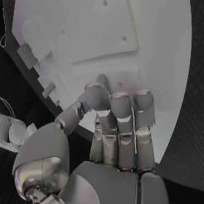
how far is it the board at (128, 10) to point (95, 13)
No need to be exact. The real-world distance between the board at (128, 10) and point (95, 13) is approximately 3 cm.
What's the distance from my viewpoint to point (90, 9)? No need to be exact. Point (90, 9) appears at a camera distance of 8 cm.
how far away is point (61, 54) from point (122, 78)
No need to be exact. The distance of point (122, 78) from point (61, 54) is about 11 cm.
